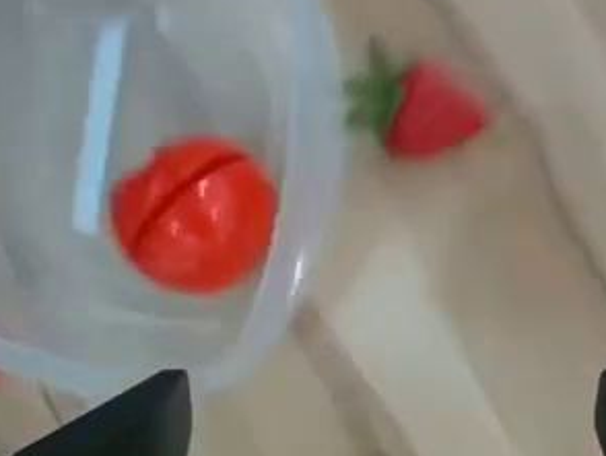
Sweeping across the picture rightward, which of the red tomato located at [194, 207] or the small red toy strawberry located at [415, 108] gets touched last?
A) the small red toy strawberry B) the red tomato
A) the small red toy strawberry
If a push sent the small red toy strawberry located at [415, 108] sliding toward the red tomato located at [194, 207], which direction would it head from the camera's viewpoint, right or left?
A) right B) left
B) left
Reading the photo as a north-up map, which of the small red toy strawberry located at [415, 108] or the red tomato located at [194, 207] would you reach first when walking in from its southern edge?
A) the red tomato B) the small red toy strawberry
A) the red tomato
